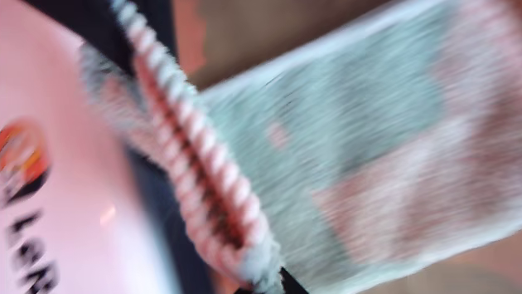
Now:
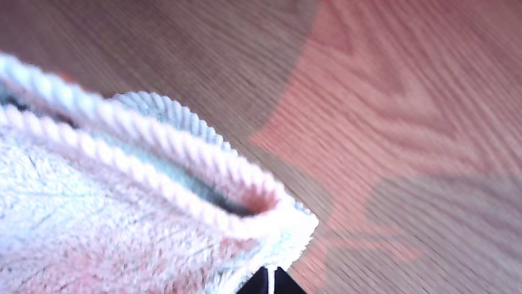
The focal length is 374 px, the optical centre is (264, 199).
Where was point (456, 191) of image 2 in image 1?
out of view
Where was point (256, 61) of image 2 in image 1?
out of view
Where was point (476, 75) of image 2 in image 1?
out of view
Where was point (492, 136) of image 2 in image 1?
out of view
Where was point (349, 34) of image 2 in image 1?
out of view
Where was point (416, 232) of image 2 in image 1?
out of view
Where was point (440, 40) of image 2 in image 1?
out of view
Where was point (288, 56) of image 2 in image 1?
out of view
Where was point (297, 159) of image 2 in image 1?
out of view
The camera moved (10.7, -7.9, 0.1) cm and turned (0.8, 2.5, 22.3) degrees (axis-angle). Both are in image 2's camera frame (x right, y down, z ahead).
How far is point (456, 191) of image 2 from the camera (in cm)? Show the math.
Match in image 1: out of view, so can't triangulate
Estimated depth: about 19.6 cm
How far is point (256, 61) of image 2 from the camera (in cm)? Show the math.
Match in image 1: out of view, so can't triangulate
Estimated depth: about 20.9 cm
